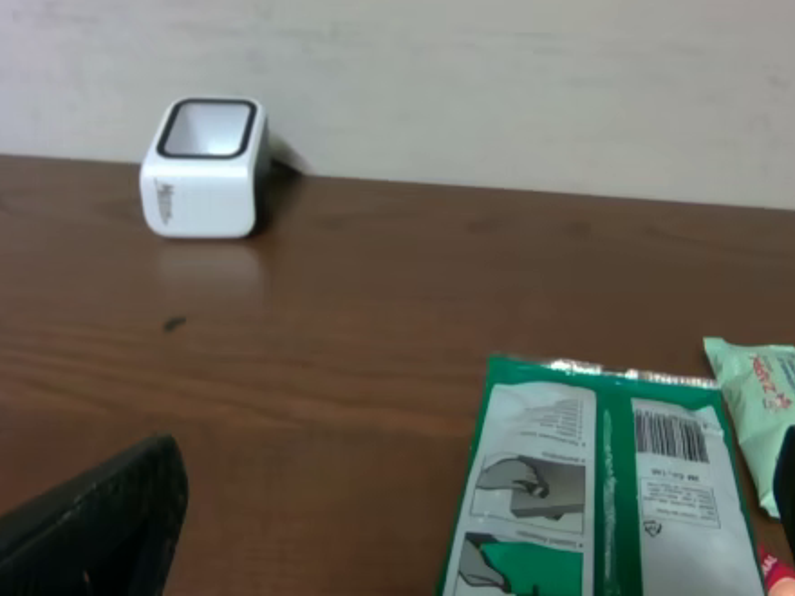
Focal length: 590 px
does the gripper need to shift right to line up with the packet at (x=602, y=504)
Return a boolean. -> true
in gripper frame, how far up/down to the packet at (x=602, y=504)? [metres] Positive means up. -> -0.140
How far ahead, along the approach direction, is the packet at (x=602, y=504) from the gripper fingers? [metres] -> 0.129
